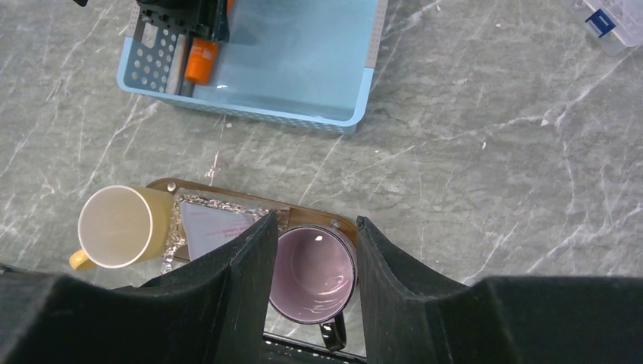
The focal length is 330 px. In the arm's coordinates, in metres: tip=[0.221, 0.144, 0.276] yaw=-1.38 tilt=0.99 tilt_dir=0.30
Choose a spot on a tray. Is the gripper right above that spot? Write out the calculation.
Tray: pixel (304, 215)
Where the gripper would land: (361, 218)
Gap right in the picture ≈ -0.066 m
Gap up in the picture ≈ 0.003 m
Picture right, in the arm's axes = (cos(yaw), sin(yaw)) = (cos(-1.38), sin(-1.38)) = (0.190, -0.982)
Picture up, in the arm's axes = (-sin(yaw), cos(yaw)) = (0.982, 0.190)
Move = gap right * picture right + gap up * picture up = -0.066 * (0.190, -0.982) + 0.003 * (0.982, 0.190) = (-0.010, 0.065) m
New position = tip + move = (0.221, 0.144) + (-0.010, 0.065) = (0.211, 0.209) m
Distance to move = sqrt((-0.010)^2 + 0.065^2) = 0.066 m
Lined up (within 0.02 m)? 0.066 >= 0.02, so no
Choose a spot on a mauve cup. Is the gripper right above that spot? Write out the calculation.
Mauve cup: pixel (315, 267)
Where the gripper would land: (361, 218)
Gap right in the picture ≈ -0.051 m
Gap up in the picture ≈ -0.056 m
Picture right, in the arm's axes = (cos(yaw), sin(yaw)) = (cos(-1.38), sin(-1.38)) = (0.190, -0.982)
Picture up, in the arm's axes = (-sin(yaw), cos(yaw)) = (0.982, 0.190)
Move = gap right * picture right + gap up * picture up = -0.051 * (0.190, -0.982) + (-0.056) * (0.982, 0.190) = (-0.065, 0.039) m
New position = tip + move = (0.221, 0.144) + (-0.065, 0.039) = (0.156, 0.183) m
Distance to move = sqrt((-0.065)^2 + 0.039^2) = 0.076 m
Lined up (within 0.02 m)? 0.076 >= 0.02, so no
